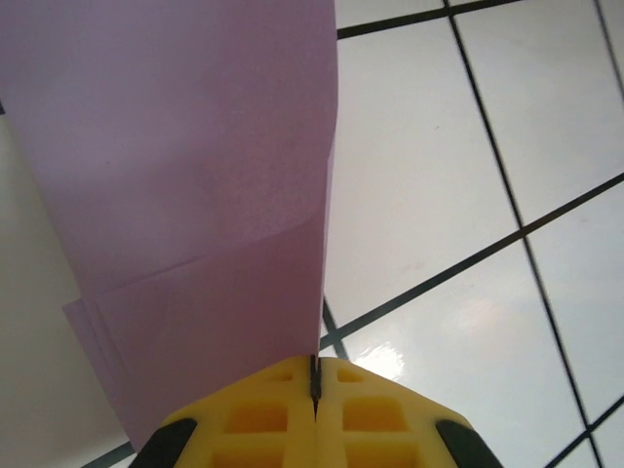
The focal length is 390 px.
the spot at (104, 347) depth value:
4.3 inches.
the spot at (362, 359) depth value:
5.4 inches.
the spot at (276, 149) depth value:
5.1 inches.
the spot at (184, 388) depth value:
4.5 inches.
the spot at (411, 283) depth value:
5.8 inches.
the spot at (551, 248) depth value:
6.9 inches.
